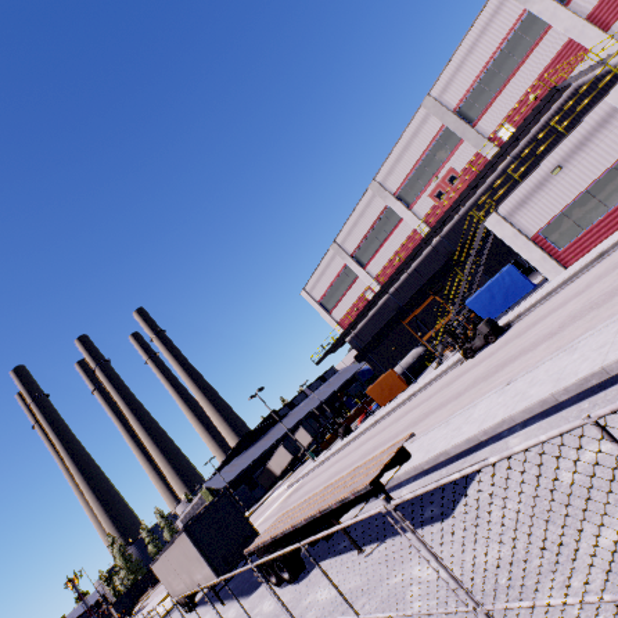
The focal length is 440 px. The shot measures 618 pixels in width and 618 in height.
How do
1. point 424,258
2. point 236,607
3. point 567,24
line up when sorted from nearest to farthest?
point 236,607 → point 567,24 → point 424,258

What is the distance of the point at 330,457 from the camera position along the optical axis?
41620 mm

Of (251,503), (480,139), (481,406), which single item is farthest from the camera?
(251,503)

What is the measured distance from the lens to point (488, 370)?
19.9m

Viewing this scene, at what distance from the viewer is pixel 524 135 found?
31.7 m

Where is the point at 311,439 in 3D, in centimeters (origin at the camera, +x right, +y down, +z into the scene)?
(4, 2111, 7192)

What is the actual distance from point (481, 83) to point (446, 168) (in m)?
6.08

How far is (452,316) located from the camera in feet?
105

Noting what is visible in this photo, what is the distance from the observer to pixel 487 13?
30200mm

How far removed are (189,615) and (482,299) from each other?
27380 mm

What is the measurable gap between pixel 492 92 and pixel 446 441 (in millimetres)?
27529

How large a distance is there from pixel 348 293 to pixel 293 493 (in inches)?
814

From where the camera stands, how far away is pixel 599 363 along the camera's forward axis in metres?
9.86

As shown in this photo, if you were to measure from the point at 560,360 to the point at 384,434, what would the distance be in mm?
17014

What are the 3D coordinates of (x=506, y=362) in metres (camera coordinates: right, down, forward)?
(7.68, 2.11, 18.53)

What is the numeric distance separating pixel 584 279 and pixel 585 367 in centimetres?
1264

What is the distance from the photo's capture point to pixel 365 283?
45.8 meters

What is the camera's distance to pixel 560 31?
28480 millimetres

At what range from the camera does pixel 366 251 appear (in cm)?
4419

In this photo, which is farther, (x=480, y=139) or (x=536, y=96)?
(x=480, y=139)

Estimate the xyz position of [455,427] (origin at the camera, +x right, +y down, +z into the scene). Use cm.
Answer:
(448, 371, 1449)

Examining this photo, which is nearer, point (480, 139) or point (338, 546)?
point (338, 546)
